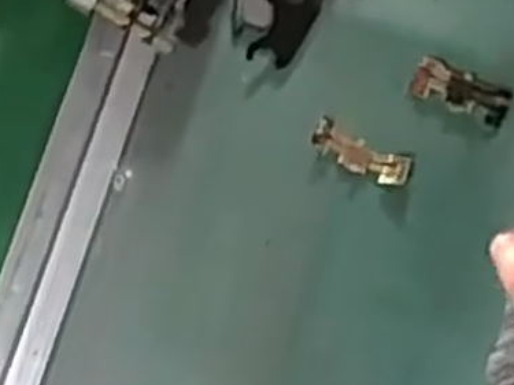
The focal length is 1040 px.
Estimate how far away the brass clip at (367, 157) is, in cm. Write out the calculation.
Endpoints: (311, 134), (409, 178)
Real size ≈ 5.7 cm
Apparent size = √((409 - 311)² + (178 - 134)²) = 107 px
Distance = focal length × real size / apparent size = 1040 × 5.7 / 107 = 55.4 cm
